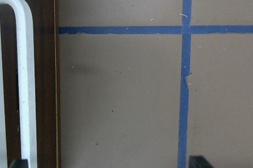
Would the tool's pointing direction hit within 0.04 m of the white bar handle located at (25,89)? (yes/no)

No.

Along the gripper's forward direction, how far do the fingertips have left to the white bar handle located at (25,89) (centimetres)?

3.0

